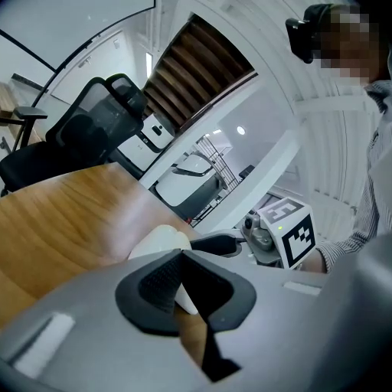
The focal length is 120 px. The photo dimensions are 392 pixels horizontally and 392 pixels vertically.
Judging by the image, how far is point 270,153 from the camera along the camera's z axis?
4.675 ft

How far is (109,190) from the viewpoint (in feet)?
0.776

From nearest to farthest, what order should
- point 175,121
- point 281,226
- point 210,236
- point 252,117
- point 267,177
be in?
point 281,226
point 210,236
point 267,177
point 175,121
point 252,117

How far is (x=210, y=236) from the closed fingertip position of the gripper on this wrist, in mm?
103

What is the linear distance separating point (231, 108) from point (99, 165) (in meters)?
1.438

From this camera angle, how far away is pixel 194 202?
1.552 metres

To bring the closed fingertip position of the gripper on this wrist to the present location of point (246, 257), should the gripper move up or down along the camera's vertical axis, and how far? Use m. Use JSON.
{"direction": "down", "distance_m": 0.027}

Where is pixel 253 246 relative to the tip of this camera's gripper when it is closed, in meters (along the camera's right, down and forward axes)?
(0.089, 0.018, 0.039)

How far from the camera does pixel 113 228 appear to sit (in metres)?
0.171

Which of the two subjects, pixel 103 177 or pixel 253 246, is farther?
pixel 103 177

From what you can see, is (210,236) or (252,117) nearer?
(210,236)

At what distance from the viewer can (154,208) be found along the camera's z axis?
409mm

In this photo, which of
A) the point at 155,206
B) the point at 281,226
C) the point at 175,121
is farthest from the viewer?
the point at 175,121

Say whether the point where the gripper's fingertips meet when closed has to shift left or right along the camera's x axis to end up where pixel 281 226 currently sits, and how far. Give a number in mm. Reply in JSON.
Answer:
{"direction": "right", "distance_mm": 119}

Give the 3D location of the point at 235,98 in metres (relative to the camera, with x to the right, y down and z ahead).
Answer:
(0.489, -1.121, 1.090)

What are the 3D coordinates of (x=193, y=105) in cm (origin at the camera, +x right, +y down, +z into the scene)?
(0.8, -176.0, 193.1)

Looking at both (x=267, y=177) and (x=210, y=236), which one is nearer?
(x=210, y=236)

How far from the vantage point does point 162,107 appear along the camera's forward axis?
2151 millimetres

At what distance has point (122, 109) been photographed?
598 millimetres

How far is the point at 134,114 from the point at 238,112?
549.7cm

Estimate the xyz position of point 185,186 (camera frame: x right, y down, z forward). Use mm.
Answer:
(-130, -122, 1456)

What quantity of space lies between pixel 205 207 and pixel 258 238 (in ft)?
5.053

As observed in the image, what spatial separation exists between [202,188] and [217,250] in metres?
1.344

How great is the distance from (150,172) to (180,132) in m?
1.995

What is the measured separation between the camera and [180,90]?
1738 millimetres

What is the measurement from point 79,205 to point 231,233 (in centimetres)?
26.5

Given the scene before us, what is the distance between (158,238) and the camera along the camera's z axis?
0.144 metres
